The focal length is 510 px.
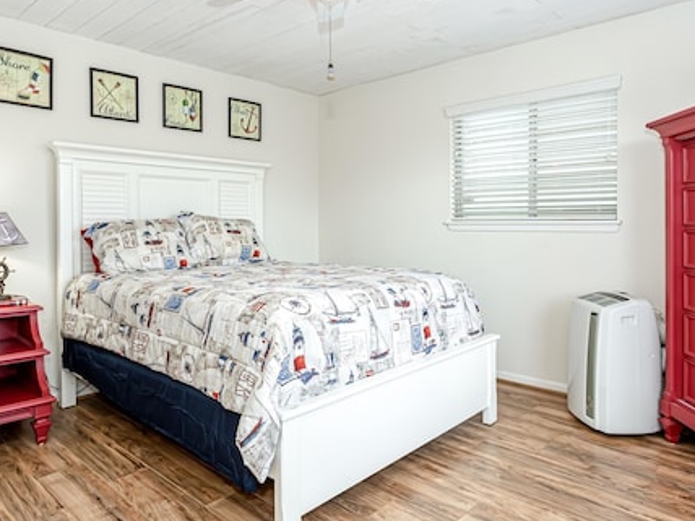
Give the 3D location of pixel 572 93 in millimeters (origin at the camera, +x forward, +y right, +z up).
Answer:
(3332, 1465, 1092)

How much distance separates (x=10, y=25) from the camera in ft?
10.2

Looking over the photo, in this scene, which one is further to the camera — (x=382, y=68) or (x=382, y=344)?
(x=382, y=68)

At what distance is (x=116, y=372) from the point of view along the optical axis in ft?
8.88

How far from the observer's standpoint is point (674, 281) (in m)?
2.64

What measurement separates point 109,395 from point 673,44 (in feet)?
12.2

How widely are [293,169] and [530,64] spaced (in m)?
2.27

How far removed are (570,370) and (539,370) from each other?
21.1 inches

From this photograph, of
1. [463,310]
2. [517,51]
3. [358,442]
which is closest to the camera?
[358,442]

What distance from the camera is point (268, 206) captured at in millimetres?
4638

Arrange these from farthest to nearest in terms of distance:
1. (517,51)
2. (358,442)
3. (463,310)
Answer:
1. (517,51)
2. (463,310)
3. (358,442)

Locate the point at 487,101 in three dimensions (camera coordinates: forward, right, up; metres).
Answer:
(3.74, 1.03, 1.17)

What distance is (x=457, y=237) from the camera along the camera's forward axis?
4.01m

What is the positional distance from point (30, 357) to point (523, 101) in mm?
3421

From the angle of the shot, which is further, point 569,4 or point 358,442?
point 569,4

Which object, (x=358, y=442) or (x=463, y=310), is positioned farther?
(x=463, y=310)

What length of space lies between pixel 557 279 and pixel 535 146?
93cm

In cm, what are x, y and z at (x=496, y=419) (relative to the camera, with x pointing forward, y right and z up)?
(305, 87, -93)

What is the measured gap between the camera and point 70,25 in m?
3.21

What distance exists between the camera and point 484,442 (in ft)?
9.02

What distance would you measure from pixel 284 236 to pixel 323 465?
10.00 feet

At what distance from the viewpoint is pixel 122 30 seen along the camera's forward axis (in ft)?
10.8

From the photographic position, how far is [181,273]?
3.08m
